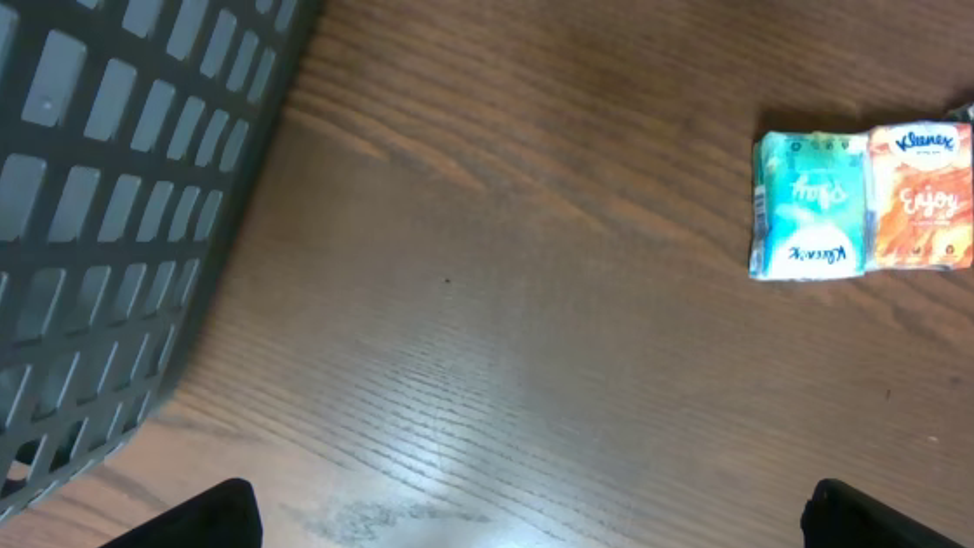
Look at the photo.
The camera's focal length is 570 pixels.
Measure the gap from the fingertips to the grey plastic basket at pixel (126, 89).
around 0.190 meters
The teal wipes packet at pixel (813, 218), relative to the gripper: left side or right side?
right
how far away is the teal wipes packet at pixel (813, 218) from the camera in this shot
around 0.283 meters
